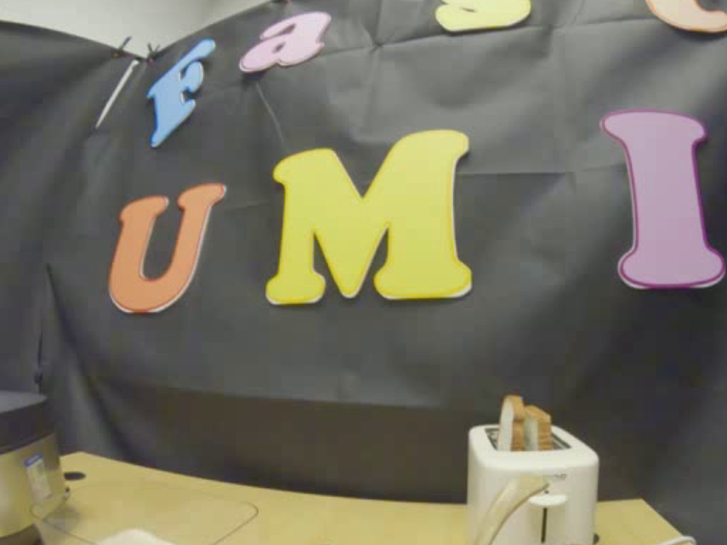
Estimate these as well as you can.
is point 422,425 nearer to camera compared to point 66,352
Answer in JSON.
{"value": true}

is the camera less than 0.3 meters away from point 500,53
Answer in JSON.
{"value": false}

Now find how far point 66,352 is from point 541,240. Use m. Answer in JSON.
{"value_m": 1.123}

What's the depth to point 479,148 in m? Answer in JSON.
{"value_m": 0.695}

